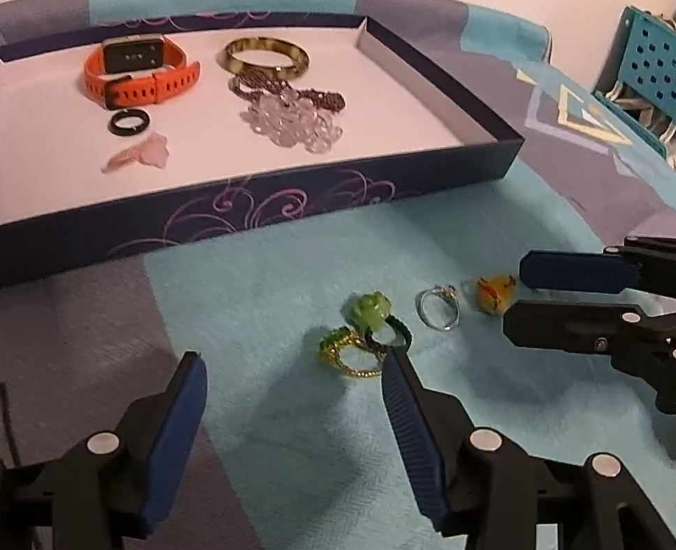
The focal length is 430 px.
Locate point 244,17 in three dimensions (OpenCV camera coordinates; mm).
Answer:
(-65, -189, 268)

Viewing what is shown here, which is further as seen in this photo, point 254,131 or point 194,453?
point 254,131

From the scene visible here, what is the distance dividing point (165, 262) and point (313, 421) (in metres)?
0.083

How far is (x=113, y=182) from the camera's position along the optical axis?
0.565 feet

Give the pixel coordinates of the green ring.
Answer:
[371,313]

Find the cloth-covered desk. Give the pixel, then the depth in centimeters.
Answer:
(221, 302), 15.2 centimeters

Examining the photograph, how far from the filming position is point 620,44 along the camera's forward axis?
26.01 inches

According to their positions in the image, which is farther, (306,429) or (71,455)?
(306,429)

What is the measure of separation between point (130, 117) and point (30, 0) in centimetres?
17.8

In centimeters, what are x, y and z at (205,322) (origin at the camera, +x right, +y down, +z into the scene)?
(-4.7, 1.7, 14.6)

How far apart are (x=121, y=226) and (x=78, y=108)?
122 mm

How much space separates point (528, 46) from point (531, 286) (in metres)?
0.505

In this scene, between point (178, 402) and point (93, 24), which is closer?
point (178, 402)

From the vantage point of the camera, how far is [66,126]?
0.188 m

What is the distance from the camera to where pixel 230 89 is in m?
0.242

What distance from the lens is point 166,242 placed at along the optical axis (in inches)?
6.18

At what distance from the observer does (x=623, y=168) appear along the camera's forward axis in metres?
0.330

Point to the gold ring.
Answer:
(347, 358)

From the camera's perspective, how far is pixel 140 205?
0.136m

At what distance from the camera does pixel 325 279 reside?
170 millimetres
